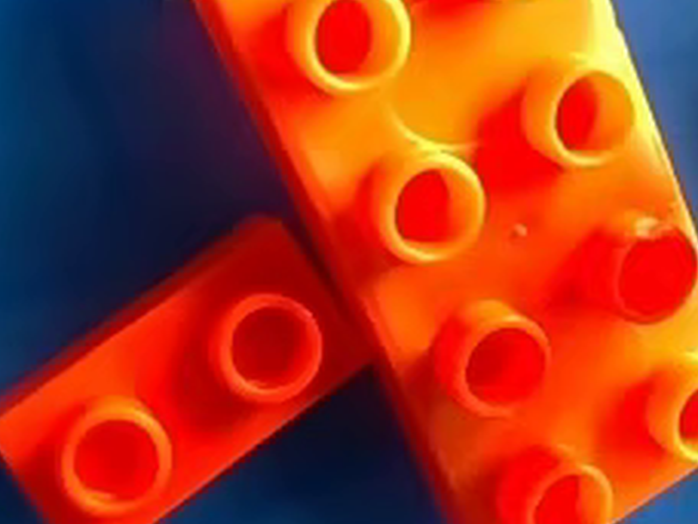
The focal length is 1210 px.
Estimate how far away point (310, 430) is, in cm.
12.0
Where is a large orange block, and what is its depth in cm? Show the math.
Position in the image: (427, 53)
Endpoints: (339, 290), (655, 134)
Apparent size = √((655 - 339)² + (290 - 134)²) = 352 px
Physical size ≈ 3.1 cm
Distance from the camera = focal length · physical size / apparent size = 1210 · 3.1 / 352 = 10.7 cm
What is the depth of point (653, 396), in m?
0.109
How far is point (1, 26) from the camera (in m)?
0.116
